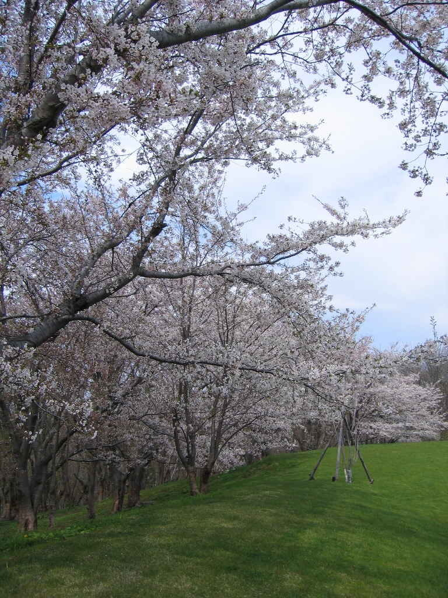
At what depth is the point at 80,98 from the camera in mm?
3953

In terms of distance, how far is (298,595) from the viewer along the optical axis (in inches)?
248

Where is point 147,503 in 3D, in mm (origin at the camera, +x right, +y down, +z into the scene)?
(-3611, 9597, 19203)

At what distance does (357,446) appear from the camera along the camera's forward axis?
1700cm

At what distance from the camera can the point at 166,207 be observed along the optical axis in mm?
6957

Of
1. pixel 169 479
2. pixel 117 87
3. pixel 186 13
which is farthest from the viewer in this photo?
pixel 169 479

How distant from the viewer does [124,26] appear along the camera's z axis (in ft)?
13.6

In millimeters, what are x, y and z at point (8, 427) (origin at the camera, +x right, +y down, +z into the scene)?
(-6357, 3776, 12031)

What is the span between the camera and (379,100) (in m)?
5.88

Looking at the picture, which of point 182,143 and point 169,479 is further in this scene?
point 169,479

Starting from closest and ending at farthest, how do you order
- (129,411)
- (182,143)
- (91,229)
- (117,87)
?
(117,87) → (182,143) → (91,229) → (129,411)

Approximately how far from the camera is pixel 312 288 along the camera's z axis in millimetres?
8602

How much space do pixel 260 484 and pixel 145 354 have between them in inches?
450

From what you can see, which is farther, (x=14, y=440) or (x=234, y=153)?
(x=14, y=440)

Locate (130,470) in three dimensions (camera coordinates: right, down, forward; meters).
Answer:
(-4.11, 7.52, 17.92)

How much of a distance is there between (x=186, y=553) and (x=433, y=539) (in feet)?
23.0

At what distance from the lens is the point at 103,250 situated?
7070 millimetres

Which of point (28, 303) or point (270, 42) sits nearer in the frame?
point (270, 42)

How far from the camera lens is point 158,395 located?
12.5 metres

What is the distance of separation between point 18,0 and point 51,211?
6.20 m

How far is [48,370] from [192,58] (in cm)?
616

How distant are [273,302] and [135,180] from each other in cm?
355

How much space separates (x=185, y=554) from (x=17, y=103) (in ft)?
24.3
